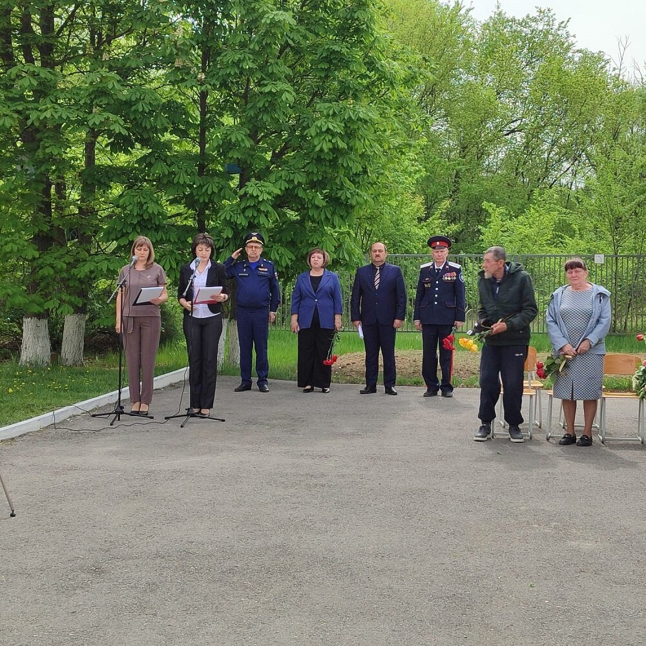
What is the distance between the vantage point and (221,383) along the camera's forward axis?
46.2 feet

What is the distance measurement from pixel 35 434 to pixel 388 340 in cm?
541

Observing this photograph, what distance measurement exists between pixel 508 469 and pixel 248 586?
367cm

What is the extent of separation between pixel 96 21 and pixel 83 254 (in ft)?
13.3

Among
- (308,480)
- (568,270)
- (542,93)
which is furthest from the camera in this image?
(542,93)

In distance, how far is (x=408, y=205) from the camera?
3347 cm

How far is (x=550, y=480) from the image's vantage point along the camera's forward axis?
7.41 meters

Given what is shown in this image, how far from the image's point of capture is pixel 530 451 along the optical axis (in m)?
8.74

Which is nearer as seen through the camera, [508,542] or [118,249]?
[508,542]

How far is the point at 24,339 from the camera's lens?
52.0 feet

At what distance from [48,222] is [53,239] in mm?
678

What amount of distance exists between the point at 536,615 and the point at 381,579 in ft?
2.90

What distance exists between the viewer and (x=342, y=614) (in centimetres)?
434

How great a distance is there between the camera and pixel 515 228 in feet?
99.2

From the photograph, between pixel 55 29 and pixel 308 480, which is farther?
pixel 55 29

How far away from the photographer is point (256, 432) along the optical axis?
9.68 metres

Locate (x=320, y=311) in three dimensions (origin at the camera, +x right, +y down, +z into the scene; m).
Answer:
(-0.04, -0.17, 13.12)

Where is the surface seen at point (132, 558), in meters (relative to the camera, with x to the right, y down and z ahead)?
(-1.10, 1.36, 5.21)

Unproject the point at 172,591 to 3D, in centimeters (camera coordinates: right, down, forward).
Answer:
(-78, 138, 466)

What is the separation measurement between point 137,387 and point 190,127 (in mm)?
5428

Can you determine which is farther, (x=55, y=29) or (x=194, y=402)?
(x=55, y=29)

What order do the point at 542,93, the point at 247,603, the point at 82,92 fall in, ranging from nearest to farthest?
the point at 247,603
the point at 82,92
the point at 542,93

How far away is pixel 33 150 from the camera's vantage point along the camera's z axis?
14172 millimetres
